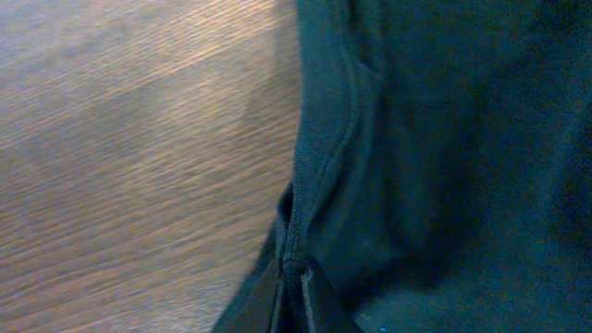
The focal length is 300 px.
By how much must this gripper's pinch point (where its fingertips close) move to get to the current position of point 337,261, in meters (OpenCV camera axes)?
(0.017, 0.003, 0.022)

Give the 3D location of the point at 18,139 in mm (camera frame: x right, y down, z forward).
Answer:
(-156, -15, 166)

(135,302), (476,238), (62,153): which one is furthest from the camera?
(62,153)

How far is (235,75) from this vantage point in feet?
0.488

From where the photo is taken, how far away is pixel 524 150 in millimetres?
119

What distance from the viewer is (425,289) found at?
11.4 centimetres

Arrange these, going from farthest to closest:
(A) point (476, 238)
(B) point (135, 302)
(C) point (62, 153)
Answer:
(C) point (62, 153), (B) point (135, 302), (A) point (476, 238)

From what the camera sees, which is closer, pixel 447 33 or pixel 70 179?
pixel 447 33

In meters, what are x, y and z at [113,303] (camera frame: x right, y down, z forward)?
(-0.087, 0.065, 0.141)

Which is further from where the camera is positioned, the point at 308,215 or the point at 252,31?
the point at 252,31

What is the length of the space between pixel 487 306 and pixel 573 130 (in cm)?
7.6

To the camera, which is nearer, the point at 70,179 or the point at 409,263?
the point at 409,263

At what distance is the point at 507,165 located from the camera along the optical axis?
0.391 feet

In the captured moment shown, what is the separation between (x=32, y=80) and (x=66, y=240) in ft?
0.314

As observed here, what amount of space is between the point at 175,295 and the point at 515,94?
6.74 inches

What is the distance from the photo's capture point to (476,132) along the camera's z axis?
12.4cm

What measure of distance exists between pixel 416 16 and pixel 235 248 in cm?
13.3

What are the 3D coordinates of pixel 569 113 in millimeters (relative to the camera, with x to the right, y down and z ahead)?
(108, -21, 117)

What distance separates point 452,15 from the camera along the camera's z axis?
0.433ft

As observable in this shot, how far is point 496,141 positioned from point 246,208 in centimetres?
10.9

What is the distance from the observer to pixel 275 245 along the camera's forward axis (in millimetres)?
130

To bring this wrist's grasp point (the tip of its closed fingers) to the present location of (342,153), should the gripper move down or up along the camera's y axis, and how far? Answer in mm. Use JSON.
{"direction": "up", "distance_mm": 39}

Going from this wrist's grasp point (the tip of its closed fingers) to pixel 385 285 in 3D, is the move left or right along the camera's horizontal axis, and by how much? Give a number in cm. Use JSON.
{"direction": "right", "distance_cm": 3.5}

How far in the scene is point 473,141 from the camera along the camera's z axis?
123mm

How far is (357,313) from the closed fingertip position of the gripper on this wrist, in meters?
0.040

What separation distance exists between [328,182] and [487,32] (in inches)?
3.73

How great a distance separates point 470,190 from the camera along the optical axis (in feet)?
0.394
